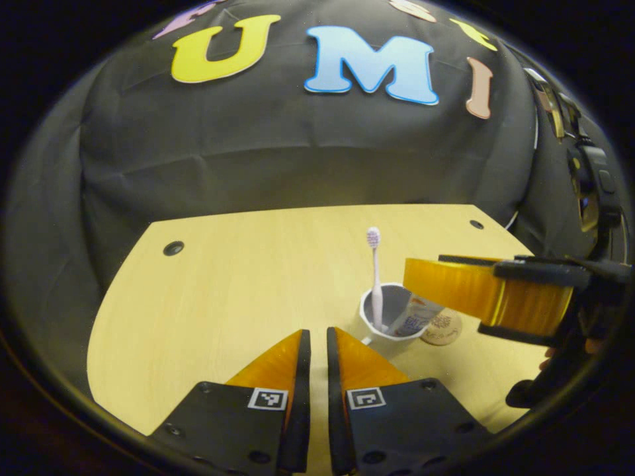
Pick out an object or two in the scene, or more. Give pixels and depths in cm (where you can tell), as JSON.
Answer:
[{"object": "bare desktop", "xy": [233, 297], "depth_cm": 33.6}, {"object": "toothpaste", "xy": [419, 316]}, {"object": "toothbrush", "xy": [376, 277]}, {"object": "coaster", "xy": [442, 328], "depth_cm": 27.8}, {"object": "cup", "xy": [387, 323]}]

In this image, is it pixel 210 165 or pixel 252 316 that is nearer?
pixel 252 316

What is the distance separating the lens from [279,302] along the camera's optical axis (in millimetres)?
336

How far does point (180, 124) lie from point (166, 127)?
0.050 meters

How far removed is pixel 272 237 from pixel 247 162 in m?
0.250

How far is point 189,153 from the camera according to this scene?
47.3 centimetres

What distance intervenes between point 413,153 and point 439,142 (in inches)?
4.79

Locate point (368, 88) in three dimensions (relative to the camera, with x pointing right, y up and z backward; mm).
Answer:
(144, 469, -433)

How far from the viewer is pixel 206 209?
1.914ft

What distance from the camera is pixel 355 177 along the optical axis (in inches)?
23.15

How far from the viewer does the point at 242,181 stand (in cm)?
55.4

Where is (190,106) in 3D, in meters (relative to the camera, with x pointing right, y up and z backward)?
(-0.339, 0.411, -0.386)

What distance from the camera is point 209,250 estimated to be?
445 mm

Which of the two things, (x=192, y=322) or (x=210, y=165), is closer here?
(x=192, y=322)

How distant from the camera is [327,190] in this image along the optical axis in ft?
1.964

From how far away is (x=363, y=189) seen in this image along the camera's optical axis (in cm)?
61.3

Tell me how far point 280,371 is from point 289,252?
36.4cm
